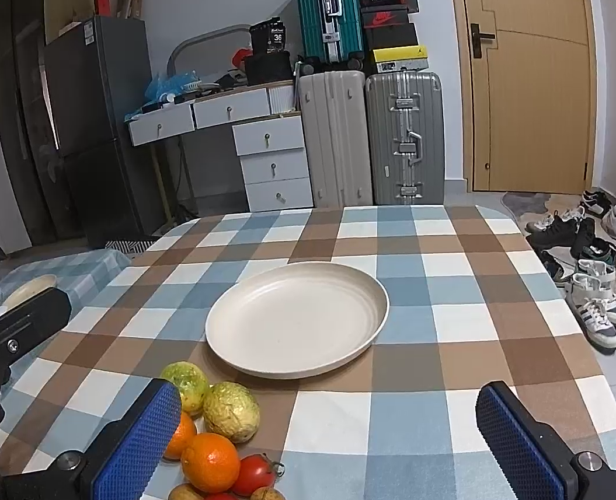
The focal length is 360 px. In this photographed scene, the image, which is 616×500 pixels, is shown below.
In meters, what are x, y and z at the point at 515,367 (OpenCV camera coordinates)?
(0.206, 0.113, 0.297)

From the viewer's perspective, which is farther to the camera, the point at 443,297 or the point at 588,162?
the point at 588,162

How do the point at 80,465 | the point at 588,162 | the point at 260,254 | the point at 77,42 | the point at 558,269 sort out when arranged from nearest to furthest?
the point at 80,465 → the point at 260,254 → the point at 558,269 → the point at 77,42 → the point at 588,162

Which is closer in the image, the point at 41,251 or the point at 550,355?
the point at 550,355

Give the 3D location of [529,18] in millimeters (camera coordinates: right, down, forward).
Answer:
(1522, -1719, 1788)

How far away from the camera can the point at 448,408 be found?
273mm

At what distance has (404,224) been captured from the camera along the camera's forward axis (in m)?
0.636

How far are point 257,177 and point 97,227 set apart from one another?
142.1cm

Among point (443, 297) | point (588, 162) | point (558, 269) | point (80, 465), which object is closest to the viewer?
point (80, 465)

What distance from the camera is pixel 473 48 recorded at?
2.004m

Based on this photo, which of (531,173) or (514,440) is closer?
(514,440)

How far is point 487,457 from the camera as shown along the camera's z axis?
0.720 ft

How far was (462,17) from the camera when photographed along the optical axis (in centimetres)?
190.4

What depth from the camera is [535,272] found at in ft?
1.430

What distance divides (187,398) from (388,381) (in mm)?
187

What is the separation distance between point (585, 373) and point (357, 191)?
1.600m

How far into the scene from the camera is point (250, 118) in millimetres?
1782

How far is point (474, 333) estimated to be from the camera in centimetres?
35.3

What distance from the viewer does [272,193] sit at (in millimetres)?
1951

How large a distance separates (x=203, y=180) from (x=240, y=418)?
102.63 inches

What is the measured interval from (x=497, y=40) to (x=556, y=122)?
2.545 feet

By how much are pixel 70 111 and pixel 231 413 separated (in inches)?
102.24

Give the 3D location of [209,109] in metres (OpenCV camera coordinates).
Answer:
(-0.541, -0.772, 1.802)
